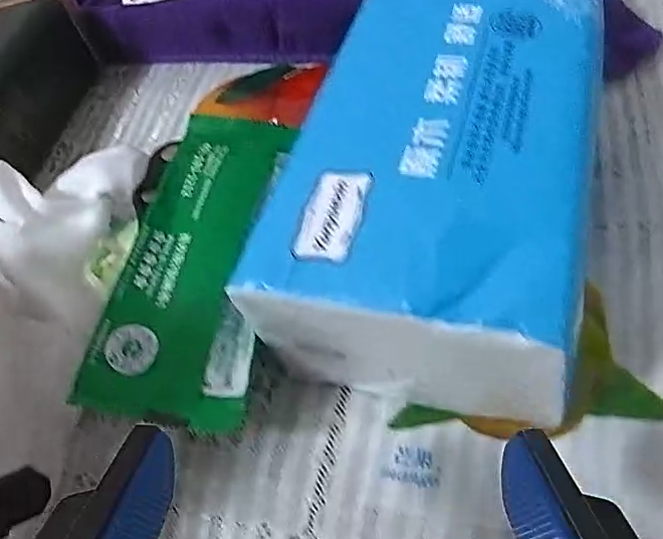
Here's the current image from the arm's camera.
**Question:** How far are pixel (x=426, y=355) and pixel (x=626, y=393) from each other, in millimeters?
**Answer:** 69 millimeters

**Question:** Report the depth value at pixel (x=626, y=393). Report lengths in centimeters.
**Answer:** 16.9 centimeters

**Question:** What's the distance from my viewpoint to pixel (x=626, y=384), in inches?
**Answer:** 6.7 inches

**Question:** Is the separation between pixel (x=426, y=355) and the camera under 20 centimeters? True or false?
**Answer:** true

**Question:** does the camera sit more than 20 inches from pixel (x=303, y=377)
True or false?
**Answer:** false

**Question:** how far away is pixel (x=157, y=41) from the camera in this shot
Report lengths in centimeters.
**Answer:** 30.8 centimeters

